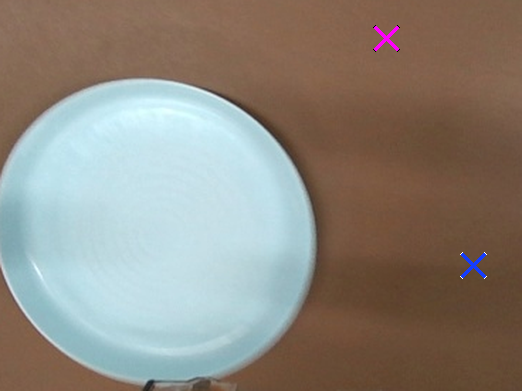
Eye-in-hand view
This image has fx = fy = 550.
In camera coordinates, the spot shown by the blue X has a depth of 13.3 inches.
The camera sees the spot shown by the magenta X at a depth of 12.4 inches.
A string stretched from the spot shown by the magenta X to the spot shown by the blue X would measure 5.9 inches.
